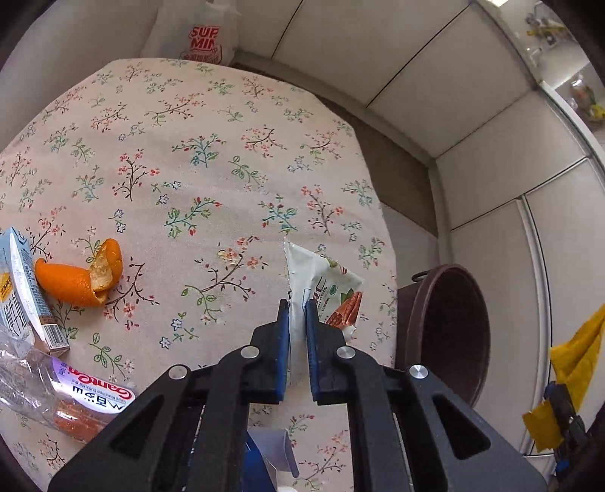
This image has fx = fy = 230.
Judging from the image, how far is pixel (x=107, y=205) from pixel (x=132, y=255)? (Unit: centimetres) Somewhere around 6.0 centimetres.
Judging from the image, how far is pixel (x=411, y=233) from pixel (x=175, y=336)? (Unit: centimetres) Somewhere around 77.0 centimetres.
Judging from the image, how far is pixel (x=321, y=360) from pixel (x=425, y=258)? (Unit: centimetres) Somewhere around 79.2 centimetres.
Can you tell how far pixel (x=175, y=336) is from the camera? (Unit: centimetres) Depth: 16.2 centimetres.
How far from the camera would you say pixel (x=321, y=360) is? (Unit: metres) Estimated at 0.078 metres.
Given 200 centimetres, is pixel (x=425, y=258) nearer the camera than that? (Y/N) Y
